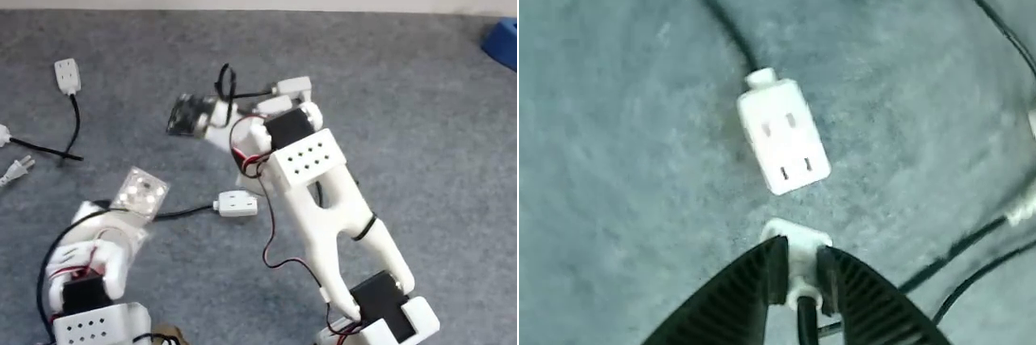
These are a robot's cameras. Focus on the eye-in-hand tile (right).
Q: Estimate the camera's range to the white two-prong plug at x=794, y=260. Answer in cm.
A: about 12.8 centimetres
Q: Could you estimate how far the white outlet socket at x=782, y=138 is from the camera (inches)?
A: about 7.6 inches
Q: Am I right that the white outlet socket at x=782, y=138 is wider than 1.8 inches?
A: no
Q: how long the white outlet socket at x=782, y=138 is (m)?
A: about 0.057 metres
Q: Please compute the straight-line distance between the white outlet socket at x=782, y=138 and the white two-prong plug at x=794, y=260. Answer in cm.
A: about 7.7 centimetres
